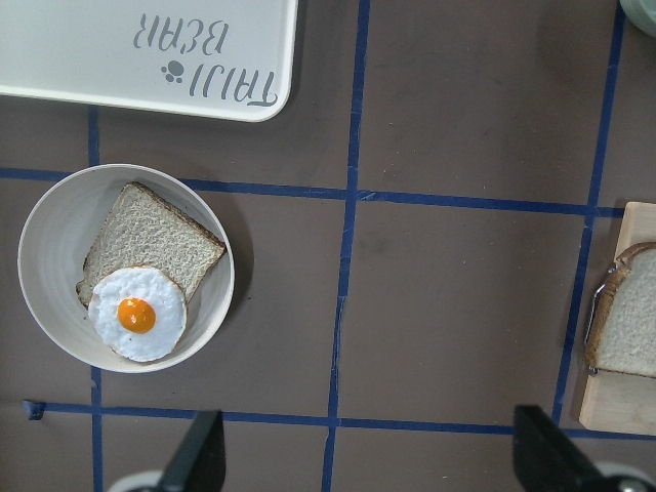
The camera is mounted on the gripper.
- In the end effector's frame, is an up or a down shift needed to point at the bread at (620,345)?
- Down
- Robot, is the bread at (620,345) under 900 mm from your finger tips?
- Yes
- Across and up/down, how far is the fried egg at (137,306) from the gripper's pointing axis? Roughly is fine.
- 191 mm left, 30 mm down
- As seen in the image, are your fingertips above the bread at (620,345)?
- No
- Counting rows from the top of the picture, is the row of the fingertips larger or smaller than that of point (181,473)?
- Smaller
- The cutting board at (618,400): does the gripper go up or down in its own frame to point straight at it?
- Down
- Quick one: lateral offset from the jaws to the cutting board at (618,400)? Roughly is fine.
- 283 mm right
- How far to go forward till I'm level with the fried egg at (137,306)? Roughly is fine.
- ~280 mm
